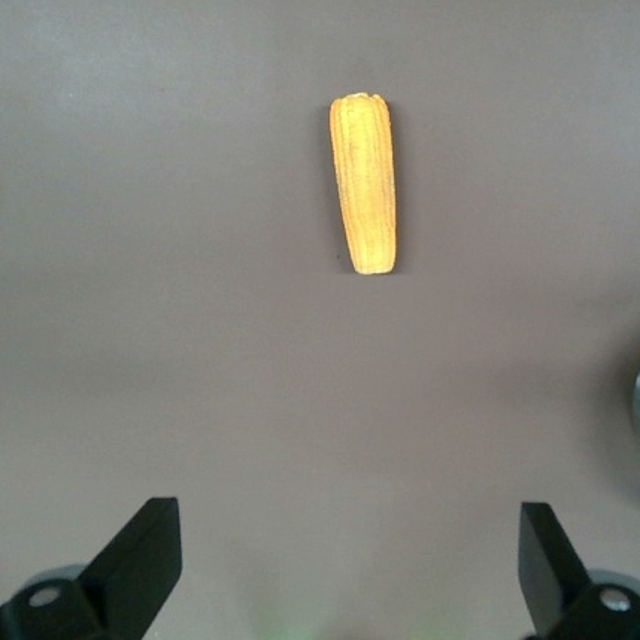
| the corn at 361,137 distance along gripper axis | 13.2 in |
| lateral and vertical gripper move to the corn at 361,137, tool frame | left by 0.5 in / up by 6.3 in |
